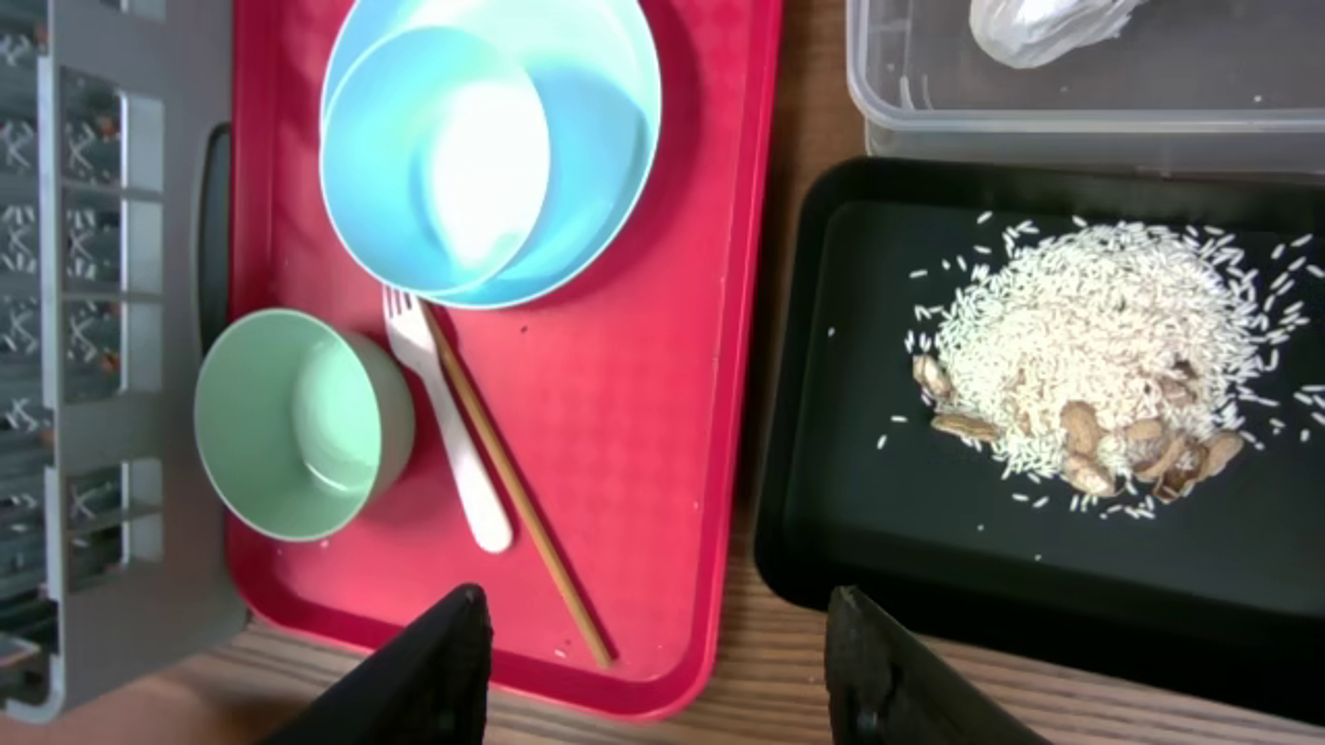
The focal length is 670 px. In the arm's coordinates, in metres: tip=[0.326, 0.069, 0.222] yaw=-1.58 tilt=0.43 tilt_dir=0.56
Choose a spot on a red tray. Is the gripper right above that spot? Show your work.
Red tray: at (609, 363)
Going straight down, the gripper lands at: (774, 419)
Gap right in the picture ~ -0.083 m
Gap up in the picture ~ 0.023 m
Picture right, in the arm's axes = (cos(yaw), sin(yaw)) = (cos(-1.58), sin(-1.58)) = (-0.009, -1.000)
Picture up, in the arm's axes = (-sin(yaw), cos(yaw)) = (1.000, -0.009)
Move = gap right * picture right + gap up * picture up = -0.083 * (-0.009, -1.000) + 0.023 * (1.000, -0.009) = (0.024, 0.083) m
New position = tip + move = (0.326, 0.069) + (0.024, 0.083) = (0.350, 0.152) m
Length of the move = sqrt(0.024**2 + 0.083**2) = 0.086 m
Lined up (within 0.02 m)? 0.086 >= 0.02, so no
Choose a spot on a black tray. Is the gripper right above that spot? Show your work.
Black tray: at (1170, 601)
Going straight down, the gripper lands at: (774, 419)
Gap right in the picture ~ 0.165 m
Gap up in the picture ~ -0.070 m
Picture right, in the arm's axes = (cos(yaw), sin(yaw)) = (cos(-1.58), sin(-1.58)) = (-0.009, -1.000)
Picture up, in the arm's axes = (-sin(yaw), cos(yaw)) = (1.000, -0.009)
Move = gap right * picture right + gap up * picture up = 0.165 * (-0.009, -1.000) + (-0.070) * (1.000, -0.009) = (-0.071, -0.164) m
New position = tip + move = (0.326, 0.069) + (-0.071, -0.164) = (0.255, -0.095) m
Length of the move = sqrt((-0.071)**2 + (-0.164)**2) = 0.179 m
Lined up (within 0.02 m)? 0.179 >= 0.02, so no
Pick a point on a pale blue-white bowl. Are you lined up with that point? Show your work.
Pale blue-white bowl: at (576, 40)
Going straight down, the gripper lands at: (774, 419)
Gap right in the picture ~ -0.096 m
Gap up in the picture ~ 0.177 m
Picture right, in the arm's axes = (cos(yaw), sin(yaw)) = (cos(-1.58), sin(-1.58)) = (-0.009, -1.000)
Picture up, in the arm's axes = (-sin(yaw), cos(yaw)) = (1.000, -0.009)
Move = gap right * picture right + gap up * picture up = -0.096 * (-0.009, -1.000) + 0.177 * (1.000, -0.009) = (0.178, 0.094) m
New position = tip + move = (0.326, 0.069) + (0.178, 0.094) = (0.504, 0.163) m
Length of the move = sqrt(0.178**2 + 0.094**2) = 0.201 m
Lined up (within 0.02 m)? 0.201 >= 0.02, so no
